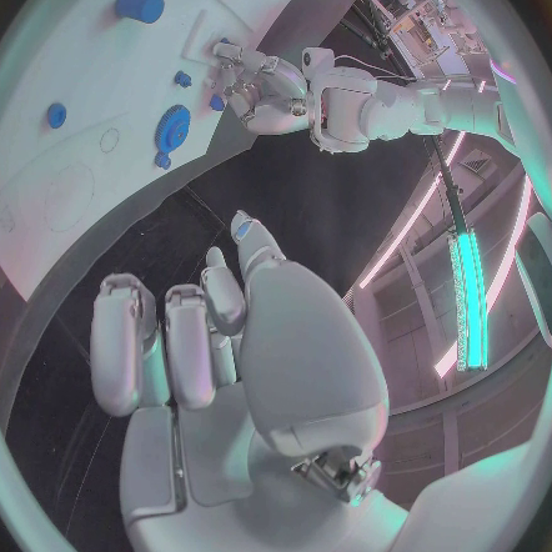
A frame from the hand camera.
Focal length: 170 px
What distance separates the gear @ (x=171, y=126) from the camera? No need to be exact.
163mm

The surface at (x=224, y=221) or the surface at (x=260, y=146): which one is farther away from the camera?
the surface at (x=224, y=221)

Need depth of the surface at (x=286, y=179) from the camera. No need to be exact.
944mm

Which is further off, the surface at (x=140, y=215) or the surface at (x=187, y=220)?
the surface at (x=187, y=220)

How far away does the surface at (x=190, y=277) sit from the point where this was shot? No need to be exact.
748mm

